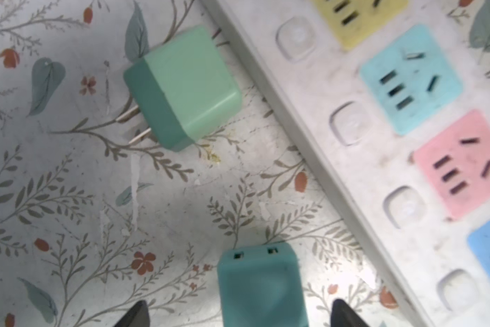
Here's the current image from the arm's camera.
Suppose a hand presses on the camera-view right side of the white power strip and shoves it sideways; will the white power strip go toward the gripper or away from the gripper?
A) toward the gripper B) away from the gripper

A

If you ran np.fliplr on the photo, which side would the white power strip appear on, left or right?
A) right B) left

B

